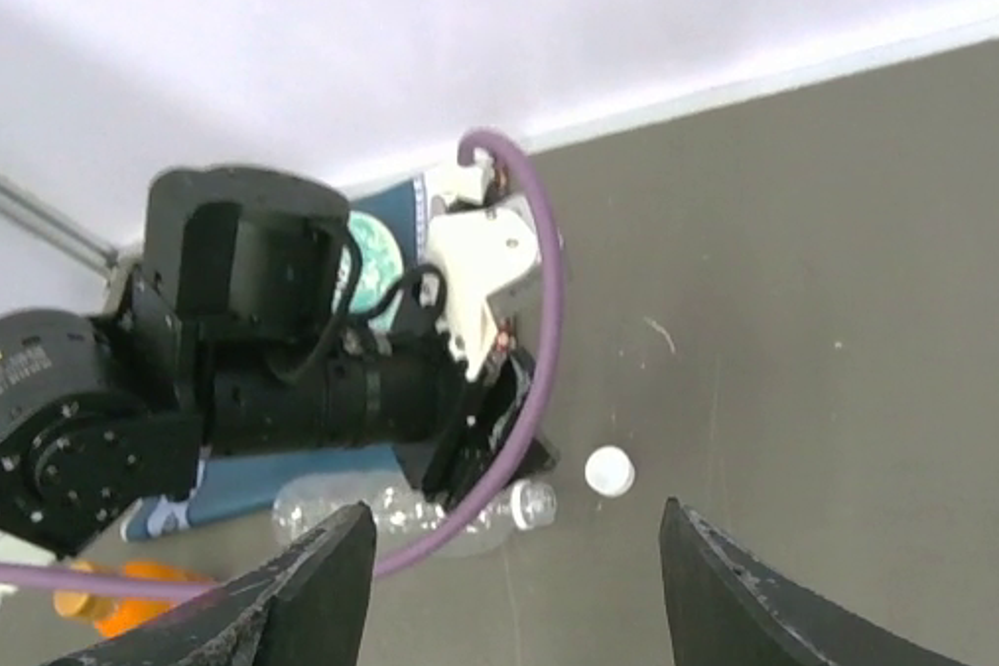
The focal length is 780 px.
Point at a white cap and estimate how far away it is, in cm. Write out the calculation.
Pixel: (607, 471)
Edge pixels: (609, 446), (609, 497)
Span in pixels = 497 - 446 = 51 px
True span ≈ 3.4 cm
Depth = focal length * true span / span in pixels = 780 * 3.4 / 51 = 52.0 cm
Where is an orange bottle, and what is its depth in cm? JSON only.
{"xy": [113, 615], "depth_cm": 54.9}
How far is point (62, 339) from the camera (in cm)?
27.9
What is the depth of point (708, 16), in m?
0.585
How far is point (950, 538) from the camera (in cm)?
42.4
